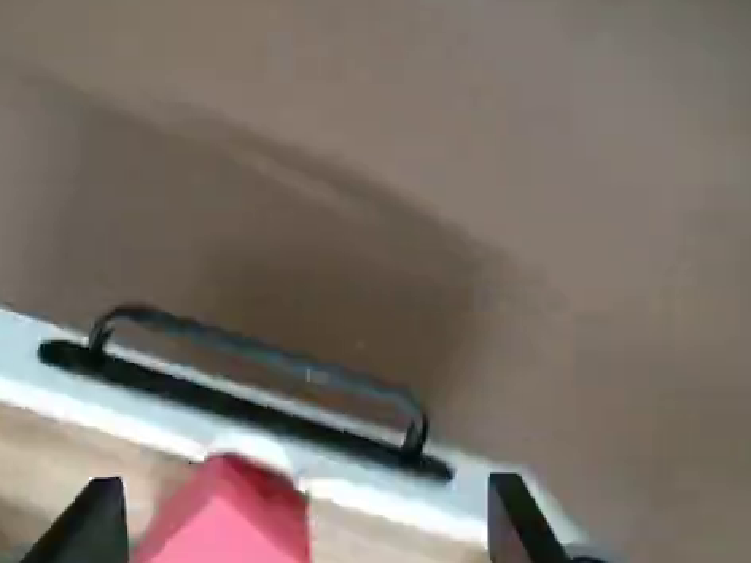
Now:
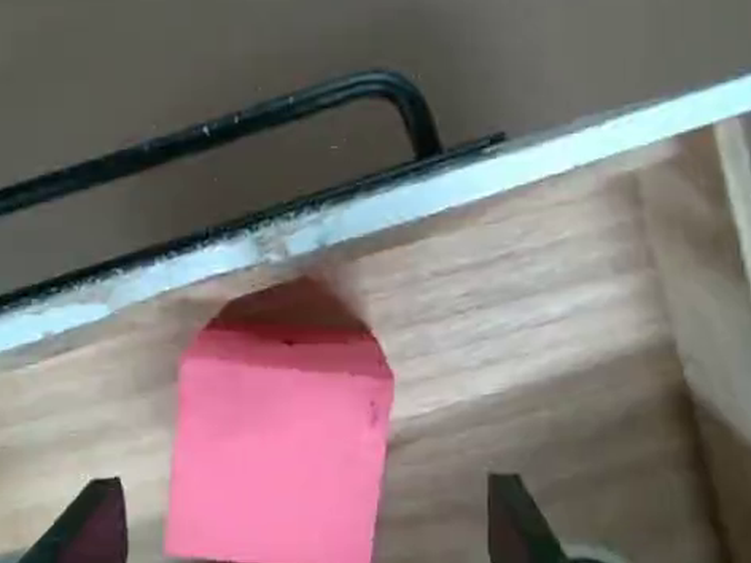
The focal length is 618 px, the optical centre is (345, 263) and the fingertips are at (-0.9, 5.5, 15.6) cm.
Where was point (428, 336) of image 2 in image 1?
[336, 531]
